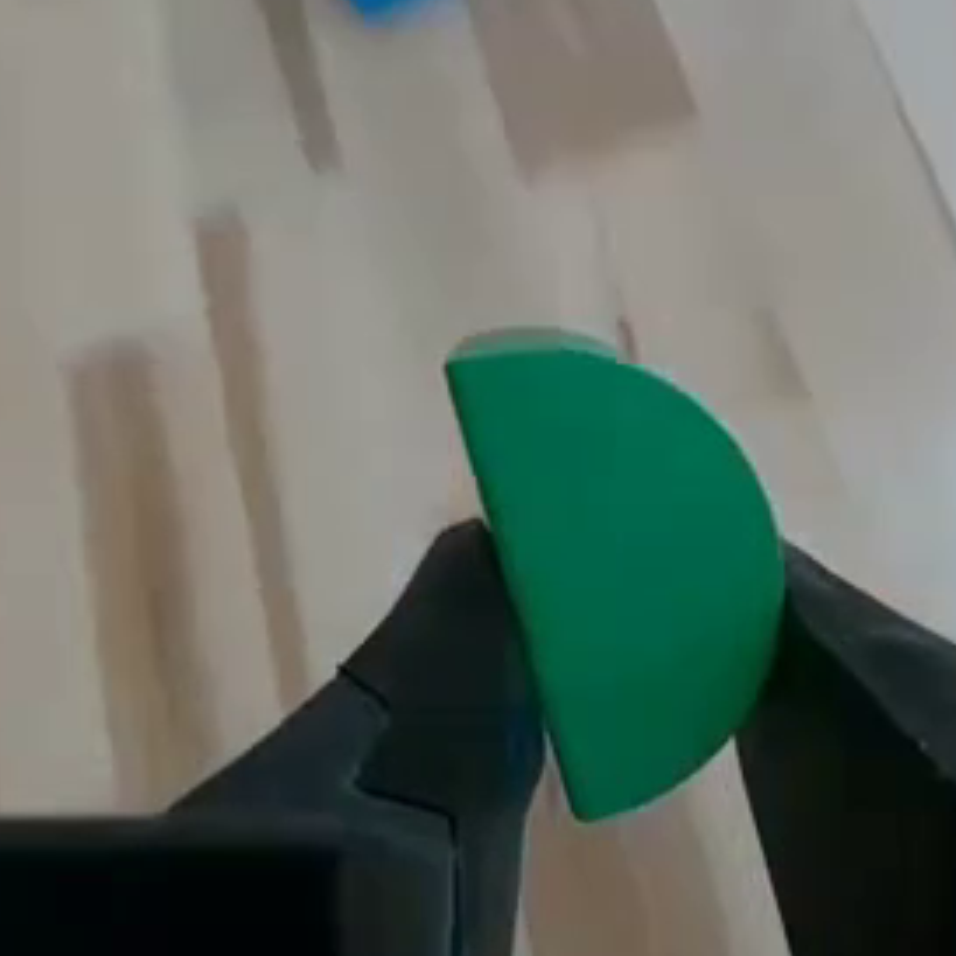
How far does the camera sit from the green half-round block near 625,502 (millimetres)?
89 millimetres
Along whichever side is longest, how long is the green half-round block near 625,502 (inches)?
1.4 inches
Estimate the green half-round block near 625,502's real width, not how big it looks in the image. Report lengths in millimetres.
21 millimetres
